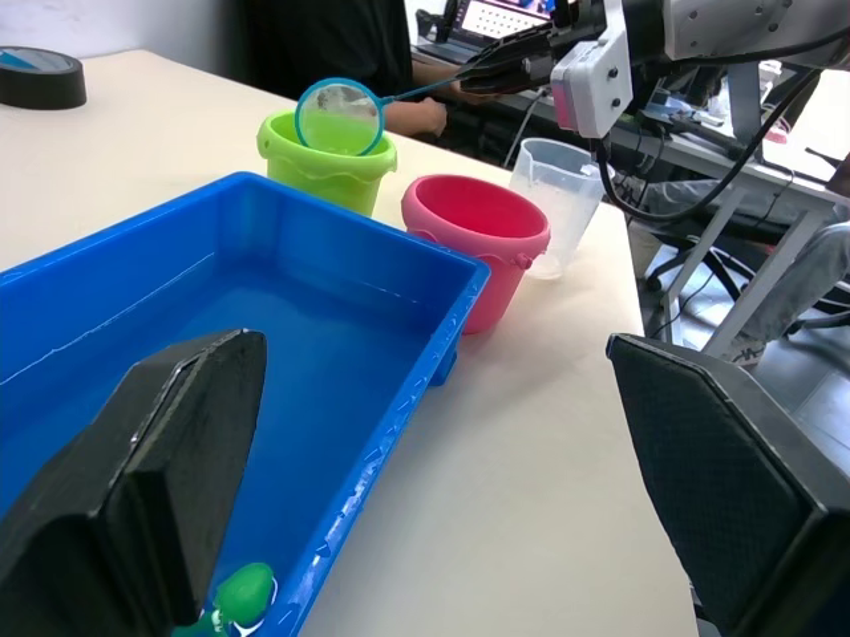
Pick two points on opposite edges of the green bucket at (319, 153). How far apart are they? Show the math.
Real size ≈ 9.4 cm
Opposite edges: (259, 130), (380, 177)
Apparent size = √((380 − 259)² + (177 − 130)²) = 130 px
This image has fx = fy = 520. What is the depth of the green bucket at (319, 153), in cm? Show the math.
Depth = focal length × real size / apparent size = 520 × 9.4 / 130 = 37.6 cm
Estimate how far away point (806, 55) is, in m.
0.295
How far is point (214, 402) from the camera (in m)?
0.071
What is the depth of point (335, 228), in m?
0.332
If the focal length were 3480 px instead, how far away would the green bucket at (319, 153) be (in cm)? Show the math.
Depth = focal length × real size / apparent size = 3480 × 9.4 / 130 = 251.6 cm
